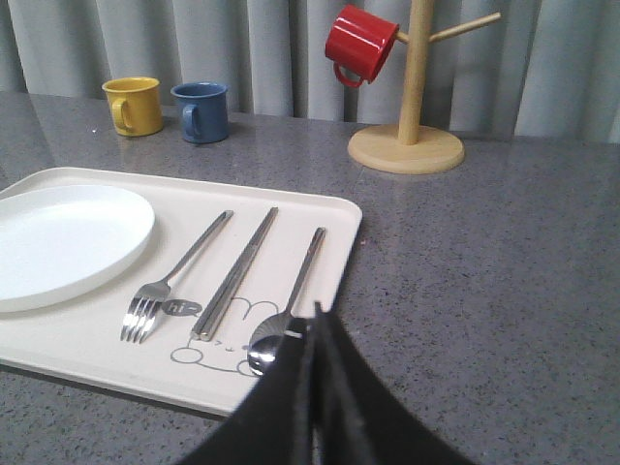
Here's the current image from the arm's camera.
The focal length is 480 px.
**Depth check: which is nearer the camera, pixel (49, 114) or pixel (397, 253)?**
pixel (397, 253)

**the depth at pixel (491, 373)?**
307 mm

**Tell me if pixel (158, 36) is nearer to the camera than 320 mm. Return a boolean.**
false

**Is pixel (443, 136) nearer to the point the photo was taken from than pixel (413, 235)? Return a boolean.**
false

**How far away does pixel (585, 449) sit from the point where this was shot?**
261 mm

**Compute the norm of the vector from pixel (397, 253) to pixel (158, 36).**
580 mm

